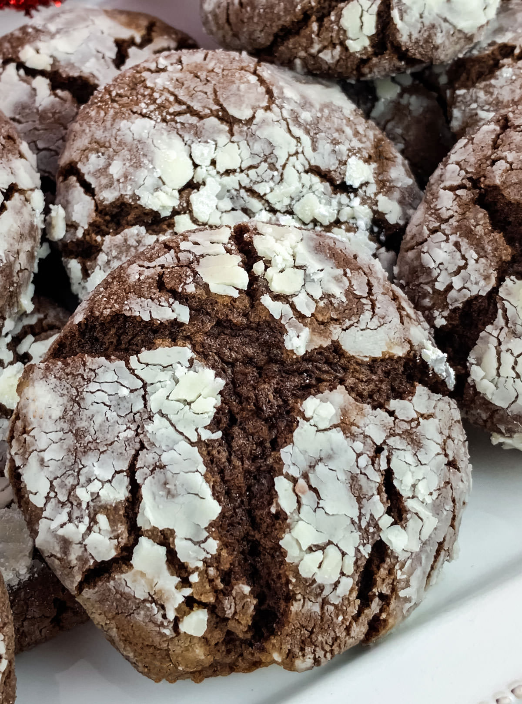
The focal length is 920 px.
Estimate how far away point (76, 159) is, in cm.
13.2
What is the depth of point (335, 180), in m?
0.13
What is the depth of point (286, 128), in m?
0.13
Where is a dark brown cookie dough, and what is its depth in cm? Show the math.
Position in the image: (242, 451)
Edge pixels: (129, 659), (351, 250)
Size in the image = sqrt((351 - 129)**2 + (659 - 250)**2) = 465 px
Real size ~ 5.7 cm
Distance from the camera = focal length * real size / size in the image = 920 * 5.7 / 465 = 11.3 cm
